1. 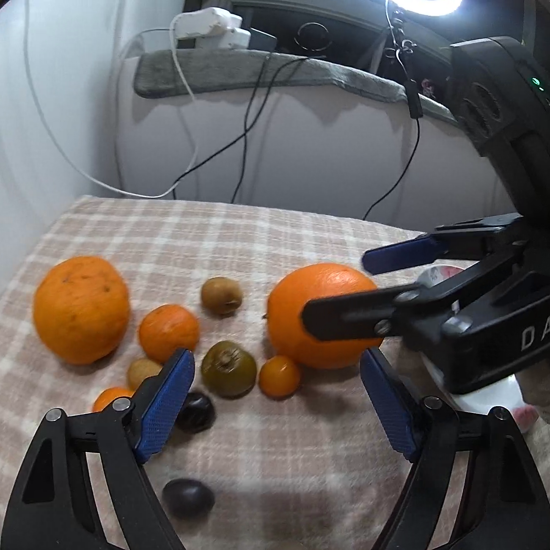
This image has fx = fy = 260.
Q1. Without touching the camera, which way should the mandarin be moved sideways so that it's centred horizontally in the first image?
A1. right

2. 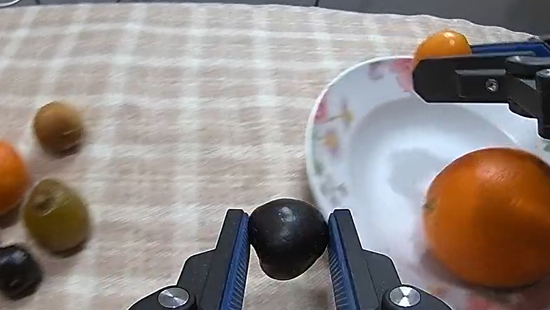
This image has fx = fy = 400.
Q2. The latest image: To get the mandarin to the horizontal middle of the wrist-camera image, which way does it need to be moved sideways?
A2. left

